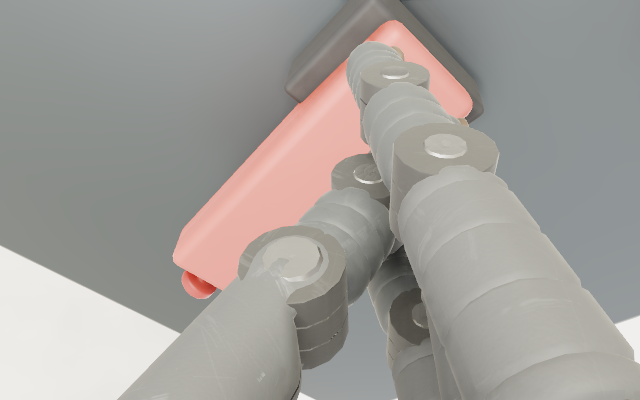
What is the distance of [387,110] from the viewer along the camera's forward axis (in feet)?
0.300

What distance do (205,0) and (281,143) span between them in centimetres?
13.3

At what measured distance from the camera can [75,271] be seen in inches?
24.91

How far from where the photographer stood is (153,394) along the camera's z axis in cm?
6.6

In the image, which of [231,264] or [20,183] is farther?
[20,183]

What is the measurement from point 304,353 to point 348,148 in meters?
0.261

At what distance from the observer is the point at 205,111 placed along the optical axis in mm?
430

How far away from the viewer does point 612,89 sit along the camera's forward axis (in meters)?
0.374

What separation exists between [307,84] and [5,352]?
181.2 cm

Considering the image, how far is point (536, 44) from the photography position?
35.6cm

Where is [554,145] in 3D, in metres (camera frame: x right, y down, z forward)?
(0.217, -0.050, 0.416)

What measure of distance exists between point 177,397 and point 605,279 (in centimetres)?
59.3

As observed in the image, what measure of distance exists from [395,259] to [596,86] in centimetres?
34.8

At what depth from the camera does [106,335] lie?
1.883 meters

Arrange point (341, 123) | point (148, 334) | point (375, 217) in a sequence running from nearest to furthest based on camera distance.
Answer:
point (375, 217)
point (341, 123)
point (148, 334)

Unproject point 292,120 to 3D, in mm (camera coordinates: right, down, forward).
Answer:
(-21, -61, 347)

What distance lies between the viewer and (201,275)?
41.2 cm

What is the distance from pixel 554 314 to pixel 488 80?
1.214 ft

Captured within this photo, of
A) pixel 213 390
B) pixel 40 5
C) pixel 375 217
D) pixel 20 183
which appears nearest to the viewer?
pixel 213 390

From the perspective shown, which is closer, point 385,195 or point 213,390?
point 213,390

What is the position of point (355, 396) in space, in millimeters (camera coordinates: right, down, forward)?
(64, 354, 809)

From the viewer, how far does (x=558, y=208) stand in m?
0.466

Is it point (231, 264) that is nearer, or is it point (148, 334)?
point (231, 264)
